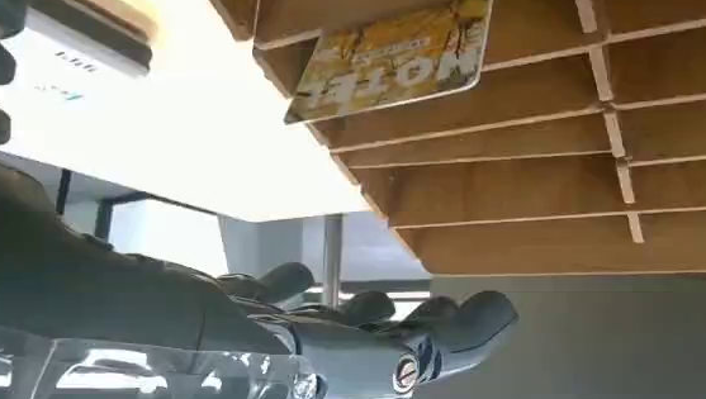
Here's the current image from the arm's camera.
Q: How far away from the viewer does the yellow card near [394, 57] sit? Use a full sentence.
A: The yellow card near [394, 57] has a depth from the camera of 0.138 m.
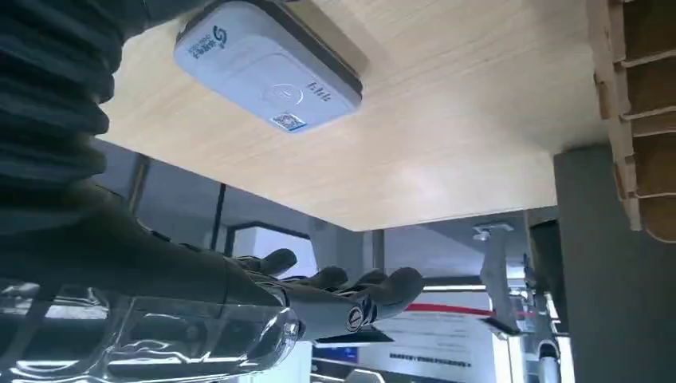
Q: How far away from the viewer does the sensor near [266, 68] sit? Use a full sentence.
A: The sensor near [266, 68] has a depth from the camera of 0.235 m.
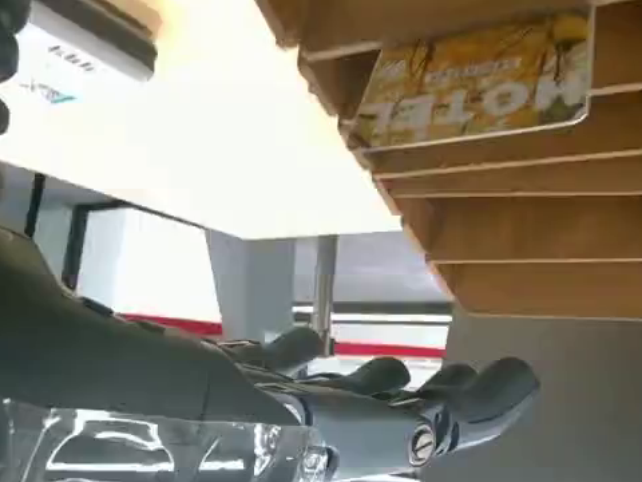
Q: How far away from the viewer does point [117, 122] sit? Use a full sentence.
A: Point [117, 122] has a depth from the camera of 0.447 m.
